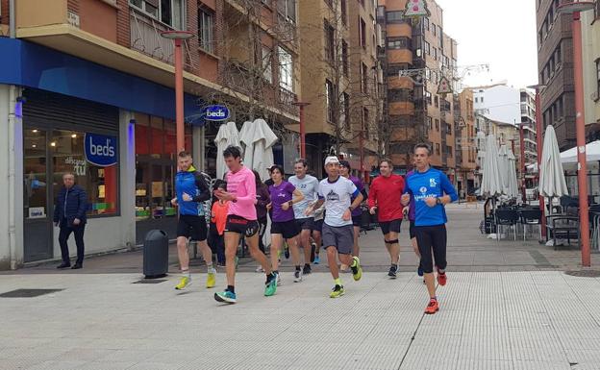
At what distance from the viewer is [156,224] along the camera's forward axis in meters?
17.2

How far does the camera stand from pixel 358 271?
8.35m

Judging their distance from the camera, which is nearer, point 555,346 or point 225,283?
point 555,346

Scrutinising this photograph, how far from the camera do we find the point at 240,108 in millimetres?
16953

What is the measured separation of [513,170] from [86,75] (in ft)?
47.9

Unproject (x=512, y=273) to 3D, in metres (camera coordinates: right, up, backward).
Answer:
(3.36, -1.40, -9.40)

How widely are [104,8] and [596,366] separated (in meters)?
12.5

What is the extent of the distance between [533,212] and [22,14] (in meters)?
12.4

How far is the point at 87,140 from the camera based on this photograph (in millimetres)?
14445

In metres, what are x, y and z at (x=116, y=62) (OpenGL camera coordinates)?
(-4.34, 2.89, -14.09)

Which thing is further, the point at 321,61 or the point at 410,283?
the point at 321,61

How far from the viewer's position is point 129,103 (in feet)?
50.2

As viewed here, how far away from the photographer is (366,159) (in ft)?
133

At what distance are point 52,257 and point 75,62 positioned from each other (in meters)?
4.33

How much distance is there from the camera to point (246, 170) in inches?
303

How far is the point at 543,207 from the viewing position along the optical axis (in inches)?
581

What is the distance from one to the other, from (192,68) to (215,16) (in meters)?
3.21

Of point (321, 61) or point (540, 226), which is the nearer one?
point (540, 226)

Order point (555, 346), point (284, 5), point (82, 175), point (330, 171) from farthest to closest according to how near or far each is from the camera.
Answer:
1. point (284, 5)
2. point (82, 175)
3. point (330, 171)
4. point (555, 346)

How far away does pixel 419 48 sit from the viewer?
215 feet

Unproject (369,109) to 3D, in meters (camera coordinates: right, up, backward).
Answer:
(4.38, 4.77, -37.41)

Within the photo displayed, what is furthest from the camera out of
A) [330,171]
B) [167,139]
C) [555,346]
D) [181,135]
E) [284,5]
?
[284,5]

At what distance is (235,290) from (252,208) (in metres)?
1.44
